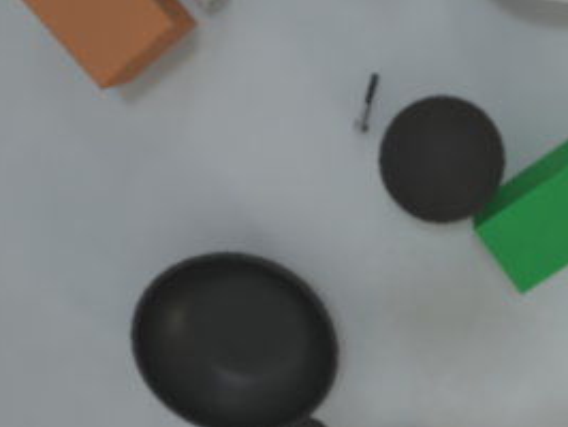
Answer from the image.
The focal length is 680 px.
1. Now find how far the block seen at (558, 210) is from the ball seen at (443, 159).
6.1 centimetres
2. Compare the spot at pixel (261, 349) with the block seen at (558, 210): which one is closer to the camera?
The block seen at (558, 210)
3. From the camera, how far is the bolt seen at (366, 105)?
32.4 centimetres
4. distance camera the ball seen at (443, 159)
27.3 centimetres
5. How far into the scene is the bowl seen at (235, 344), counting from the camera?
37.7 centimetres
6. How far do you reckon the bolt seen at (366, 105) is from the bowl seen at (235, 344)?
14.7 centimetres
